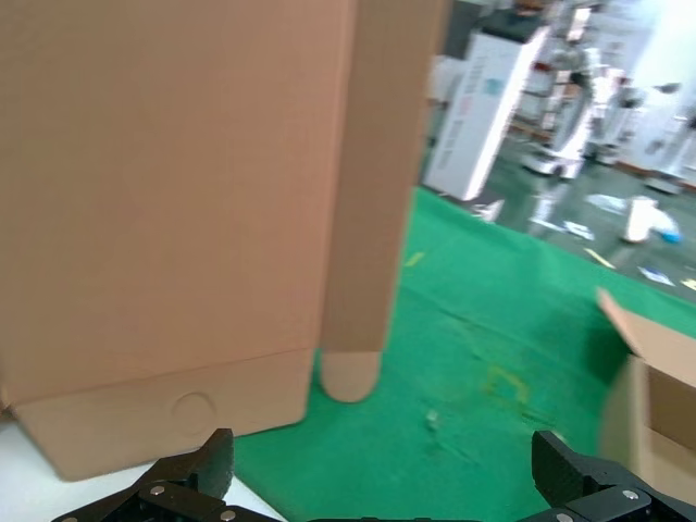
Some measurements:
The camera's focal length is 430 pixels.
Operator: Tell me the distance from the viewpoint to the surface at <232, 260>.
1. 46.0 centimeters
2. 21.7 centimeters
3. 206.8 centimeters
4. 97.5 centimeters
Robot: 2
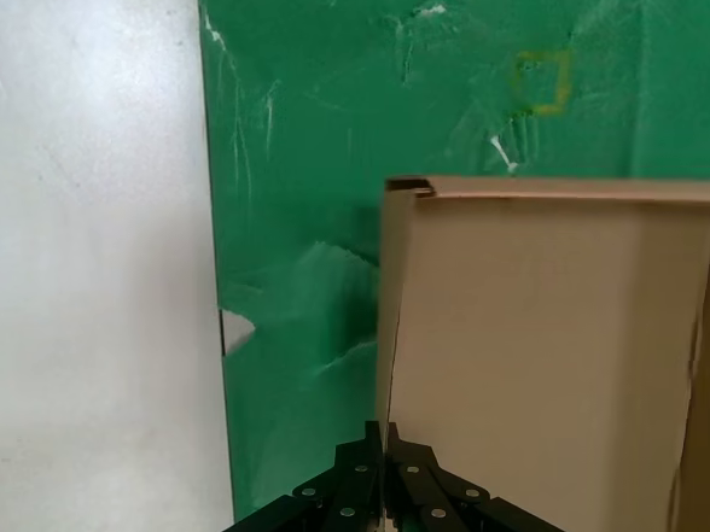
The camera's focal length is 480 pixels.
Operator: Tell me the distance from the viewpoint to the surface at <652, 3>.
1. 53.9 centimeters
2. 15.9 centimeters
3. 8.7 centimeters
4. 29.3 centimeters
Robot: 4
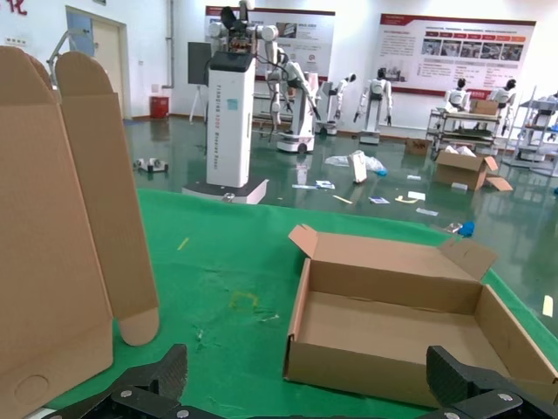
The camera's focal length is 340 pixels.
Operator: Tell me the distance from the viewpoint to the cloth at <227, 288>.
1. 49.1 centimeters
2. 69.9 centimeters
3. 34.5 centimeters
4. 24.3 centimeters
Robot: 1
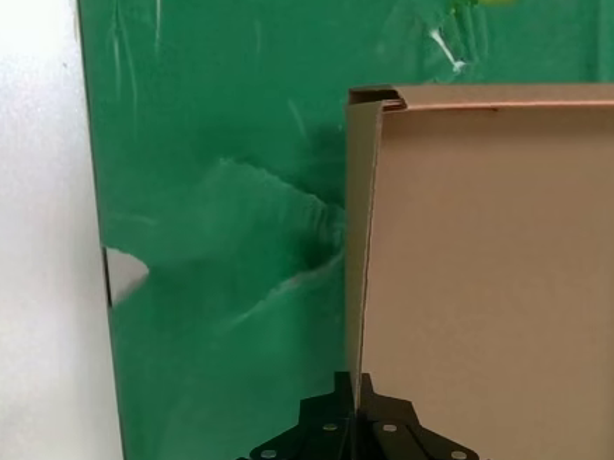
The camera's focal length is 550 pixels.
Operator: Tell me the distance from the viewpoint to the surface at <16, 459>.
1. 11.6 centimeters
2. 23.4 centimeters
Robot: 2
